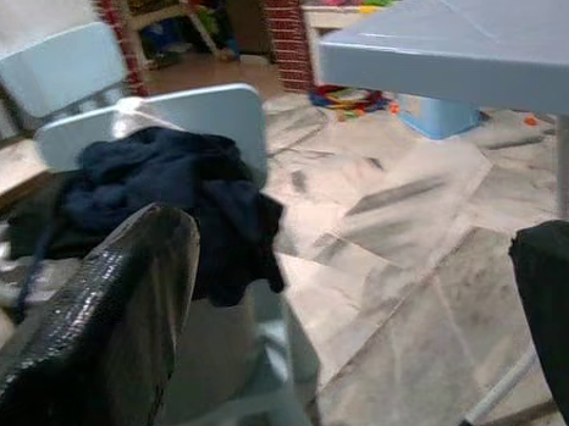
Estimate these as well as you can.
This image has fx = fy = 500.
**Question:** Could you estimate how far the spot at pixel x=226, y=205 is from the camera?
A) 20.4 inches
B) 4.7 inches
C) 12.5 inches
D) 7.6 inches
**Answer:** A)

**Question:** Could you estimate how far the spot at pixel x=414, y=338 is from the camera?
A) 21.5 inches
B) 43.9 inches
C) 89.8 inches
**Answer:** B)

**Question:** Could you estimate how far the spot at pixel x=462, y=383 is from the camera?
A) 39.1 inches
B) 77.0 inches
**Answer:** A)

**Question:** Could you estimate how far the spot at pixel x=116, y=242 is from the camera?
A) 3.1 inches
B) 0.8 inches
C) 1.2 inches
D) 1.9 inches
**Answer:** A)

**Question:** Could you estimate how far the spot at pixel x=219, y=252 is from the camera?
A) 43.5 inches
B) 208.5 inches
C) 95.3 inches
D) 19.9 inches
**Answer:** D)

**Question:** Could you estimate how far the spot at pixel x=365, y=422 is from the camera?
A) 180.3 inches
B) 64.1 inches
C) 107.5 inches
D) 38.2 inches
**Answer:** D)

